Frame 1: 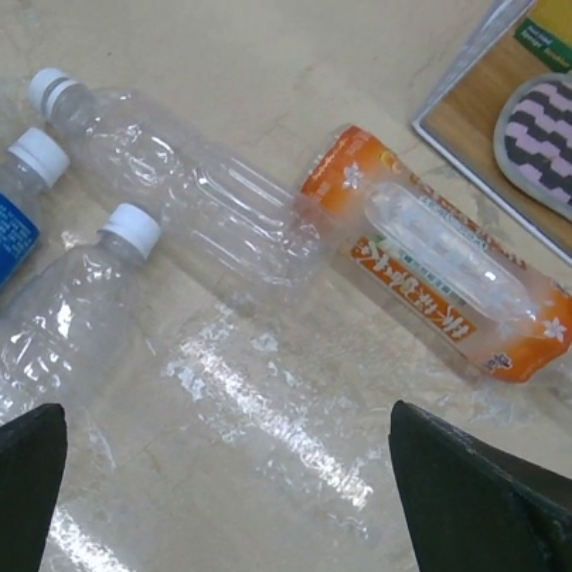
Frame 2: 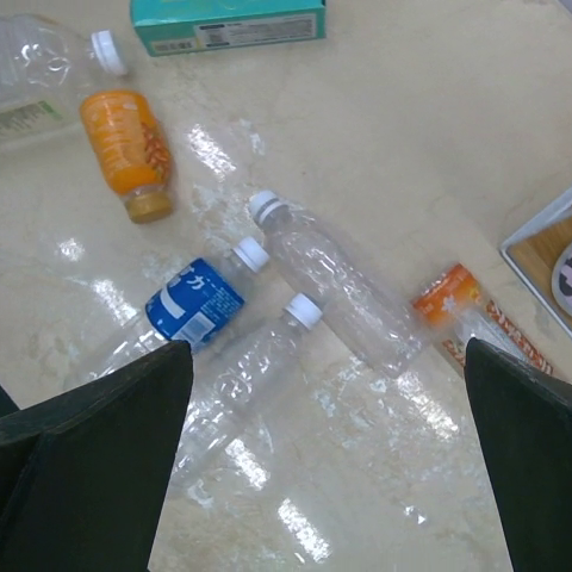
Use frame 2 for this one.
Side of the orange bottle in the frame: left.
